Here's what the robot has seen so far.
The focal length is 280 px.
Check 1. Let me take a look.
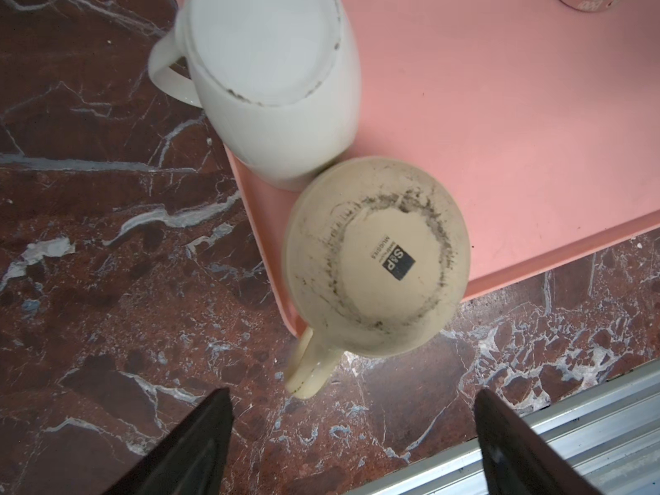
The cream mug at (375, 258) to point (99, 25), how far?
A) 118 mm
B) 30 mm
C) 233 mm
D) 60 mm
C
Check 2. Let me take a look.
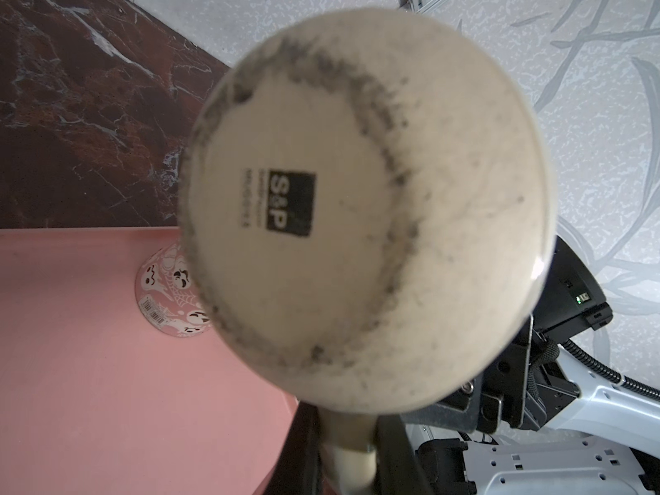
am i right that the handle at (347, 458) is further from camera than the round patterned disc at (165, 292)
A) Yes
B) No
B
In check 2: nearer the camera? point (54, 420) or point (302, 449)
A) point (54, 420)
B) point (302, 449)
B
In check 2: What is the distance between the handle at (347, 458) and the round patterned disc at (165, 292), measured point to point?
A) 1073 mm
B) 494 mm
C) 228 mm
C
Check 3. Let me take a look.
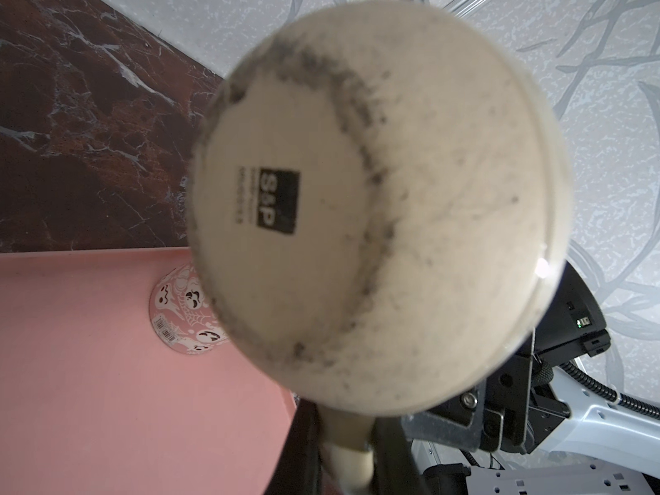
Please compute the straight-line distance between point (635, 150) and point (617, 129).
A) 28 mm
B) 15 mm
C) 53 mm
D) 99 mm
C
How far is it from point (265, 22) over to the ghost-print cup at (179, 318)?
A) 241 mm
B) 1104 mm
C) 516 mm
C
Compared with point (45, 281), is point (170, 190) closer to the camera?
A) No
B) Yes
A
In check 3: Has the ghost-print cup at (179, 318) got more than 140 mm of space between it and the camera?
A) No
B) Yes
B
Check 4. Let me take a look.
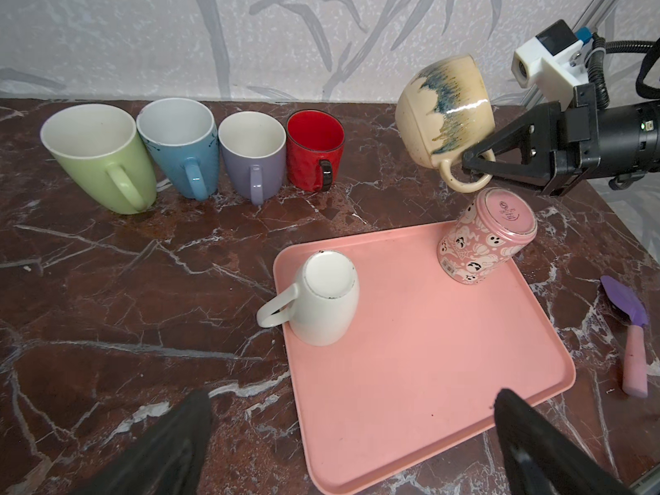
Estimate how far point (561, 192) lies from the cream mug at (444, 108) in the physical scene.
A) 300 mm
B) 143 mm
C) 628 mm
B
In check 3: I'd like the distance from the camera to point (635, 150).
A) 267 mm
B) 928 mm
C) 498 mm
C
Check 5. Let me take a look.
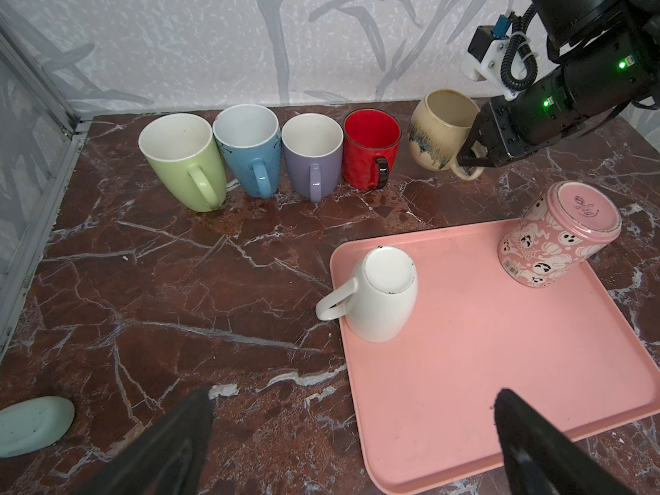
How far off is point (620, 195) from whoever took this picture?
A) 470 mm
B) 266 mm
A
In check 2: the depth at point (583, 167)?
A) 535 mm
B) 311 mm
A
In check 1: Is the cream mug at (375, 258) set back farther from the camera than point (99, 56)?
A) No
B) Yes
A
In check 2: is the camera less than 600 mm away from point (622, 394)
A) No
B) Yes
B
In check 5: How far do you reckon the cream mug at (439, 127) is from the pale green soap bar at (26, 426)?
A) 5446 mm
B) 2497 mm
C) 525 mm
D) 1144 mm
C
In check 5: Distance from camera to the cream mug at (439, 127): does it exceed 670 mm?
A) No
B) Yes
A
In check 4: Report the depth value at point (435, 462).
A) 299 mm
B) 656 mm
A
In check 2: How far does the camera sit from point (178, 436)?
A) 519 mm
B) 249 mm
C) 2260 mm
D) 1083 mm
B
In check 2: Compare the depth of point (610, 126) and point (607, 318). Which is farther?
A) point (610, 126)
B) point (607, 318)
A
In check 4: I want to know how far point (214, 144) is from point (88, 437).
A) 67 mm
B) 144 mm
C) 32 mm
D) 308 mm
D
